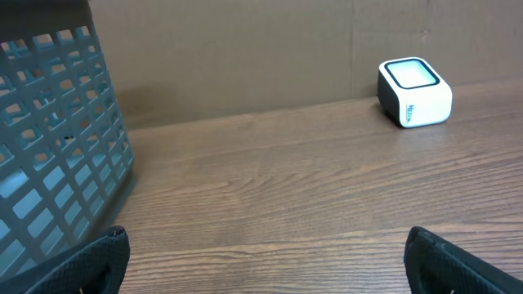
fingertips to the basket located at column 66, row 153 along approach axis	17.3 centimeters
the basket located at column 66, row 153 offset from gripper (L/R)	Left 20.5 centimeters
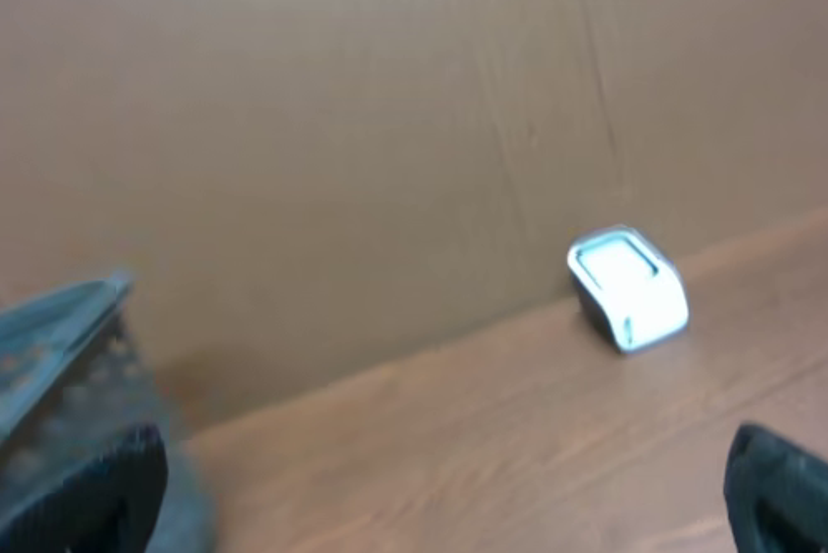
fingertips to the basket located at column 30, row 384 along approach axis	17.7 centimeters
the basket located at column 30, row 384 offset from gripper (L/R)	Left 23.7 centimeters
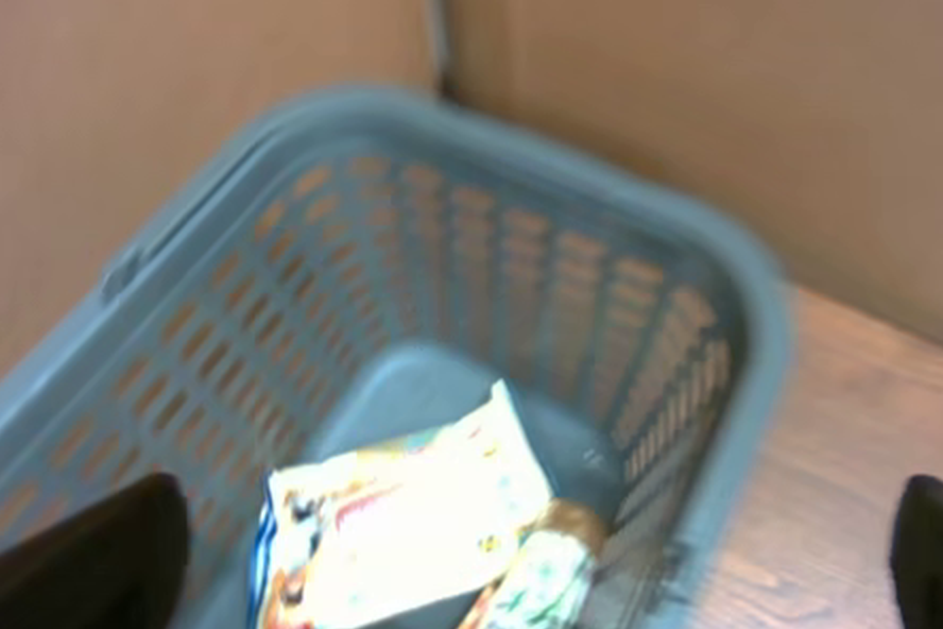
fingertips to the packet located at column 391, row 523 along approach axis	28.2 centimeters
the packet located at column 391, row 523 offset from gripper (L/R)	Left 9.6 centimeters
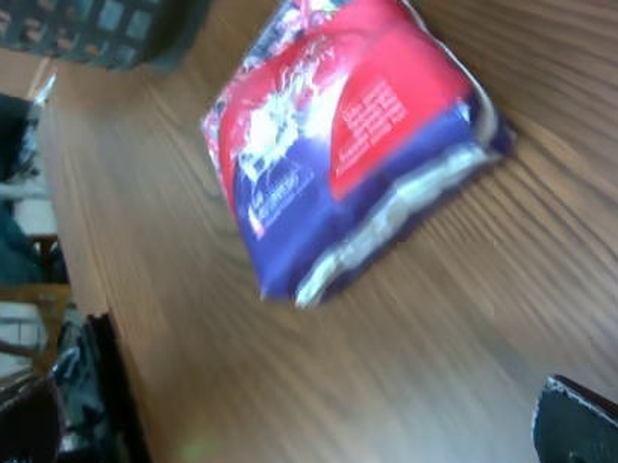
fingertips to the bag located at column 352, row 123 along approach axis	12.1 centimeters
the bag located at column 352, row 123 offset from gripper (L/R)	Right 2.2 centimeters
